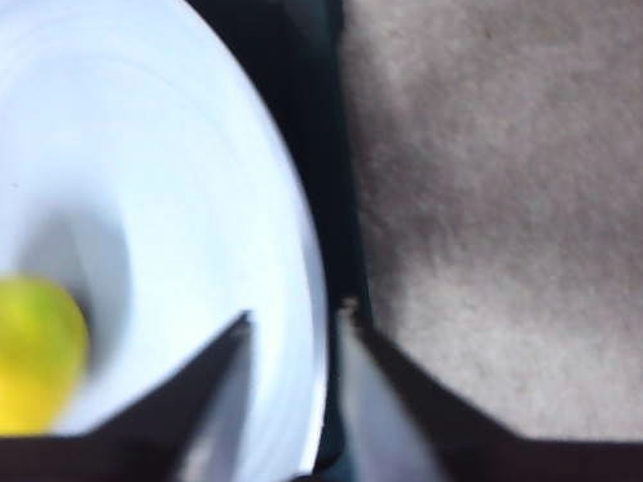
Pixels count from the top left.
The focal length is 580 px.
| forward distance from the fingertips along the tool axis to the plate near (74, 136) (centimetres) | 9.3 |
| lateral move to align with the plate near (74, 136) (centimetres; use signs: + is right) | -7.8 |
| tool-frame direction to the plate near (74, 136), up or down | up |
